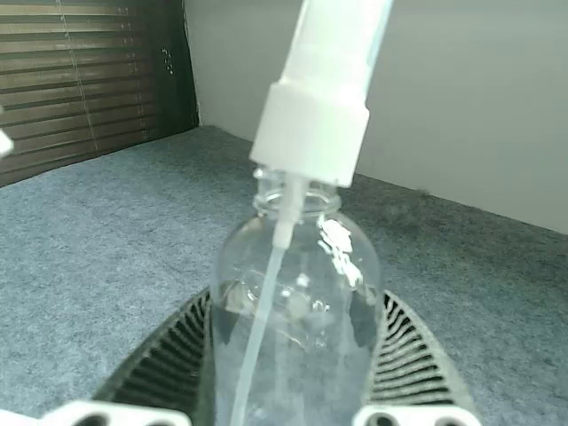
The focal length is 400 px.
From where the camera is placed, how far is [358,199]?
494mm

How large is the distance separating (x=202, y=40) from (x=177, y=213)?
36.8 cm

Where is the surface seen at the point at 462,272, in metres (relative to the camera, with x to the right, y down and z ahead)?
(0.153, 0.054, 0.363)

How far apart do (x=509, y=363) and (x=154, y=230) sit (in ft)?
1.172

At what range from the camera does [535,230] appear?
1.373ft

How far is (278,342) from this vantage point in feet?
0.309

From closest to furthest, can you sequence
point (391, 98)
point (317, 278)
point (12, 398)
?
point (317, 278) < point (12, 398) < point (391, 98)

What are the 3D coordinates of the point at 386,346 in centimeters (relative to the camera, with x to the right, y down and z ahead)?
(2.3, 3.3, 9.9)

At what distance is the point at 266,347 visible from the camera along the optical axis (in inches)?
3.74

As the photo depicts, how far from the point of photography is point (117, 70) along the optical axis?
0.655 metres

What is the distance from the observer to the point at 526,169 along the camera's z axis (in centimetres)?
41.5

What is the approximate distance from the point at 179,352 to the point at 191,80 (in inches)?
29.26

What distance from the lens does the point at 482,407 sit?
0.248 meters

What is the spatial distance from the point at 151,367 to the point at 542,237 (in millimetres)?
429

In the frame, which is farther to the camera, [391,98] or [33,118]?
[33,118]

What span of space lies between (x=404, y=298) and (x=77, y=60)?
0.582 metres

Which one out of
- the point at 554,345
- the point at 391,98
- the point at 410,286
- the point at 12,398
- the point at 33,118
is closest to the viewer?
the point at 12,398

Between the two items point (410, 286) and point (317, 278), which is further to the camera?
point (410, 286)

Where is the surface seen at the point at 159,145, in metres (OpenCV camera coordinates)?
(-0.234, -0.119, 0.698)

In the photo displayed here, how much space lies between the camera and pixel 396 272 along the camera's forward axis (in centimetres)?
36.7

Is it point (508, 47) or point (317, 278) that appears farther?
point (508, 47)

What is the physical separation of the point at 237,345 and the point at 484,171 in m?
0.422

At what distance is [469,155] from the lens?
0.450 m
